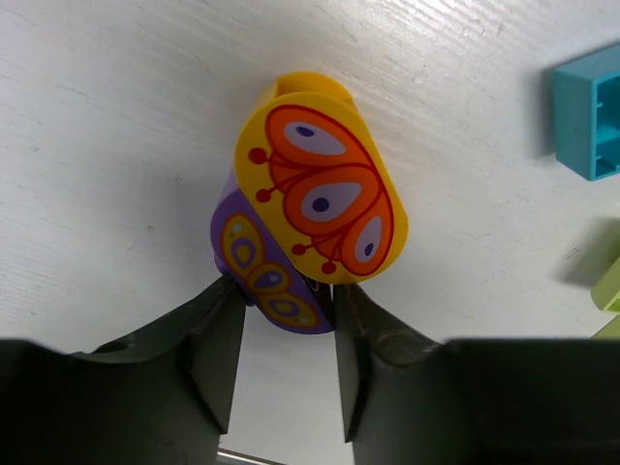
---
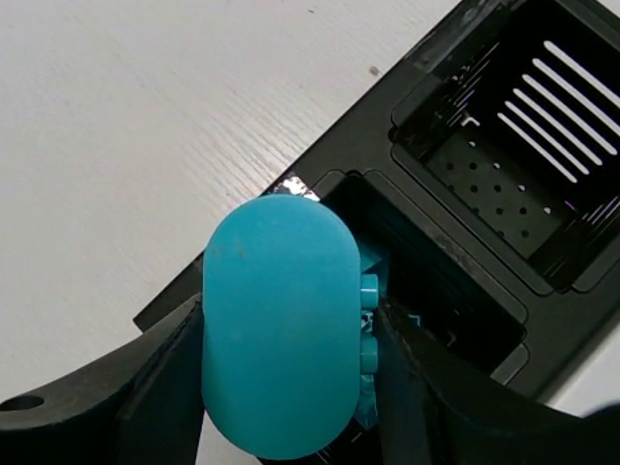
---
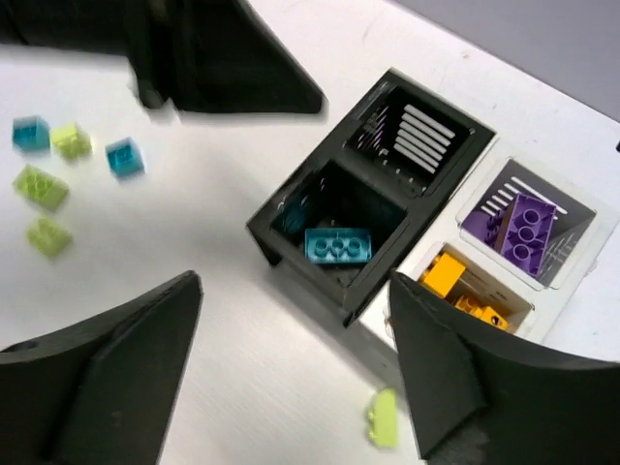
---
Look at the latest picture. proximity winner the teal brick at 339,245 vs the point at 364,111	point at 364,111
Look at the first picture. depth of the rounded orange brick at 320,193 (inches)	4
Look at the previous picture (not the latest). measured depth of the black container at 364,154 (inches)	7
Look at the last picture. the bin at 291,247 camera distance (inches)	11
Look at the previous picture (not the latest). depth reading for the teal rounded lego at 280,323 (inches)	5
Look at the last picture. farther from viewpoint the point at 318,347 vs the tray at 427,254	point at 318,347
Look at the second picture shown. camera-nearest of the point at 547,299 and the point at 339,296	point at 339,296
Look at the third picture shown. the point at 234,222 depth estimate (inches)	17
